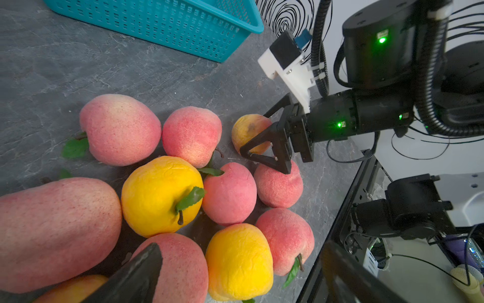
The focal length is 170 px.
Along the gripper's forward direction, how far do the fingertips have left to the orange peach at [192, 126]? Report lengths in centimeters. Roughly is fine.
about 13 centimeters
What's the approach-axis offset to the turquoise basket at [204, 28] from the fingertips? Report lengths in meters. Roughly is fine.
about 0.29 meters
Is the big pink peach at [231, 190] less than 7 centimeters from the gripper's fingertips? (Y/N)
N
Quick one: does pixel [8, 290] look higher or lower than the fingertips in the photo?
lower
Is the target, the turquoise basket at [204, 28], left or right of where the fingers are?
left
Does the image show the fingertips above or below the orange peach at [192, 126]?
below
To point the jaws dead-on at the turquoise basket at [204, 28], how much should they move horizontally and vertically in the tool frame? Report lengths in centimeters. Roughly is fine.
6 centimeters to the left, then 14 centimeters up
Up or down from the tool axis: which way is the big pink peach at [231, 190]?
down
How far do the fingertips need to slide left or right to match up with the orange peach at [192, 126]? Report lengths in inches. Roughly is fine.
2 inches to the left
